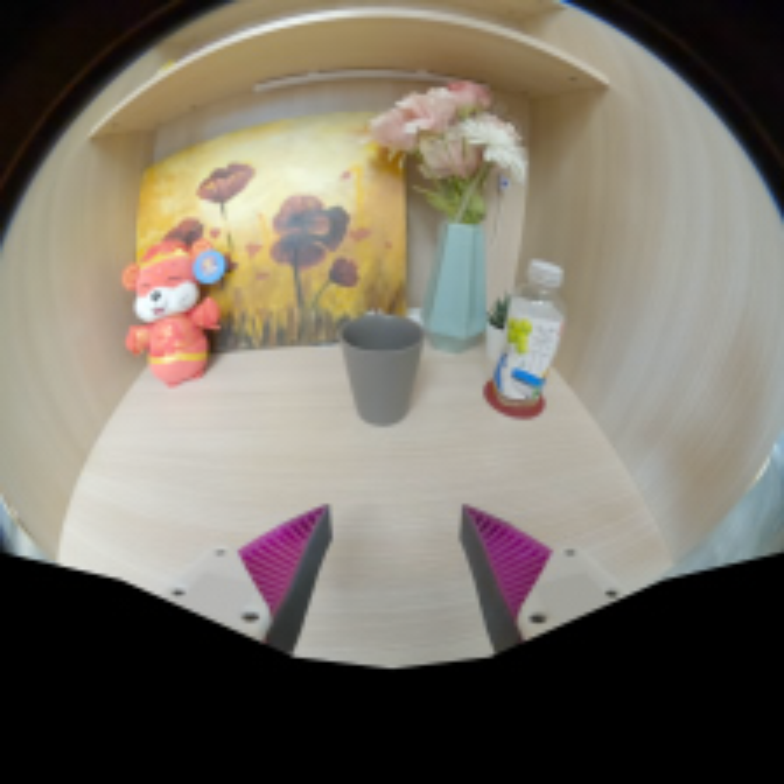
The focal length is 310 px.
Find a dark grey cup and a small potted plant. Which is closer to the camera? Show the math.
Dark grey cup: at (383, 358), depth ≈ 27.9 cm
Small potted plant: at (495, 316), depth ≈ 44.1 cm
Compare the depths: 27.9 < 44.1
Closer: dark grey cup
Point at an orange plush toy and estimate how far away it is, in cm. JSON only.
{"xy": [166, 278], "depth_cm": 32.3}
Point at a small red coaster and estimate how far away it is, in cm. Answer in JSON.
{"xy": [516, 411], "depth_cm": 36.5}
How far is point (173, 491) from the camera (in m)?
0.255
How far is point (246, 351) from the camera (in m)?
0.478
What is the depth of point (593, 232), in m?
0.309
